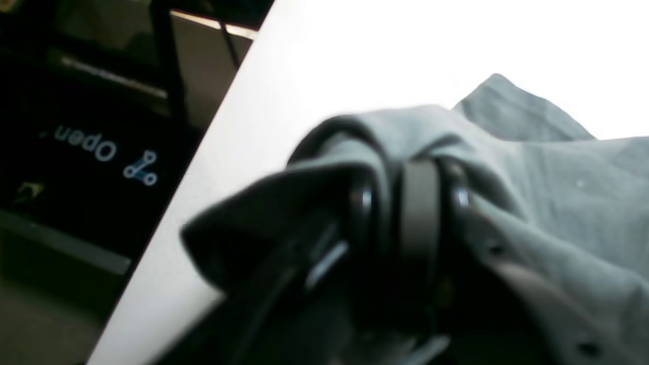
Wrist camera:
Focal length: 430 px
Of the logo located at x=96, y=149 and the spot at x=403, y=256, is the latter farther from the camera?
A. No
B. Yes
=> A
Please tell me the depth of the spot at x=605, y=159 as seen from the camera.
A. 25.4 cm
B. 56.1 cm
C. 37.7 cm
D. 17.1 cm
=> A
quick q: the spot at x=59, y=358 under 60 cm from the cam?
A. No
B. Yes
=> A
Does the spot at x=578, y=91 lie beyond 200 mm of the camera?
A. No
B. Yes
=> B
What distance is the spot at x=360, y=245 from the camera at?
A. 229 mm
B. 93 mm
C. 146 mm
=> B
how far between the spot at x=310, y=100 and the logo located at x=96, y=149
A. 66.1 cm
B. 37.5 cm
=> A
